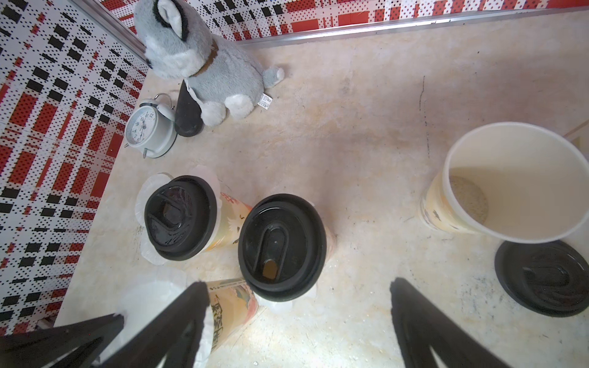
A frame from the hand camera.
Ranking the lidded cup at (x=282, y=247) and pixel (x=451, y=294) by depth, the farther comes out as pixel (x=451, y=294).
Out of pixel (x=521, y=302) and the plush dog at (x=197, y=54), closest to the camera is pixel (x=521, y=302).
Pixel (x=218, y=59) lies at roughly 379 mm from the camera.
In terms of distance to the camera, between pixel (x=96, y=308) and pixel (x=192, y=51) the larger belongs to pixel (x=96, y=308).
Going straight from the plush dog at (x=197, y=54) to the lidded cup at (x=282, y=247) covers 331 mm.
